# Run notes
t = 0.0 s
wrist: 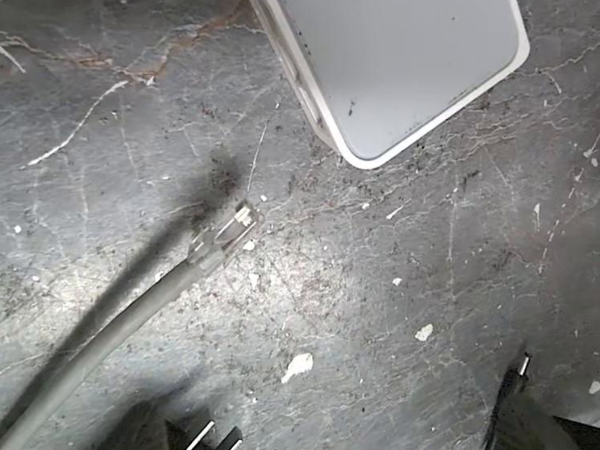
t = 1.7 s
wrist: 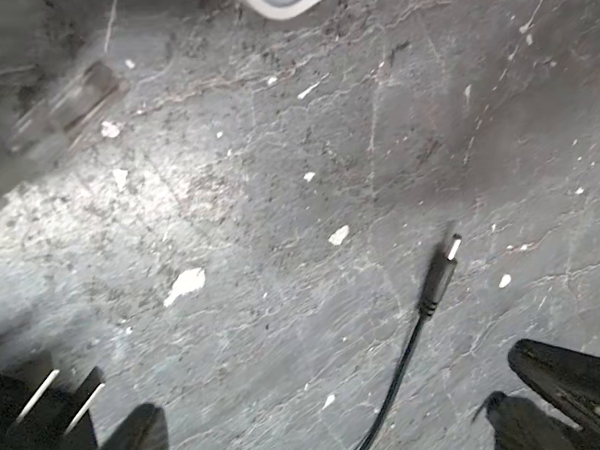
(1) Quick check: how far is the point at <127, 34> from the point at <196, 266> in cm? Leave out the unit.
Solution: 6.5
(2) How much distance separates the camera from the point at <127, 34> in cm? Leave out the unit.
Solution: 11.8
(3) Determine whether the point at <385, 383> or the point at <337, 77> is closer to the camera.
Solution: point at <337, 77>
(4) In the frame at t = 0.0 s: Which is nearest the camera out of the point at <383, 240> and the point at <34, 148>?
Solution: point at <34, 148>
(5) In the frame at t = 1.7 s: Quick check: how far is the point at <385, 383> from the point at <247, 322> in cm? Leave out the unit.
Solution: 8.7
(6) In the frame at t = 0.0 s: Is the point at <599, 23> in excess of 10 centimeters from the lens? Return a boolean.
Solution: true
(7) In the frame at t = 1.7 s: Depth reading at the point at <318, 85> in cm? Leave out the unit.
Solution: 15.0
